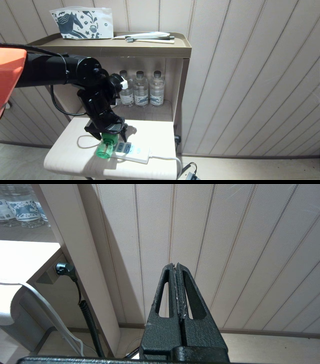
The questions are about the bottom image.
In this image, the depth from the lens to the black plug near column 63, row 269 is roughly sixteen inches.
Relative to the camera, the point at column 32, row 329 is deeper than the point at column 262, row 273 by seven inches.
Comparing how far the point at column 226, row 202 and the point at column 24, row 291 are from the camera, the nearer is the point at column 24, row 291.
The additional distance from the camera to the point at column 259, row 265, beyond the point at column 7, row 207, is ten inches.
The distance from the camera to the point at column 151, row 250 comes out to twenty-six inches.
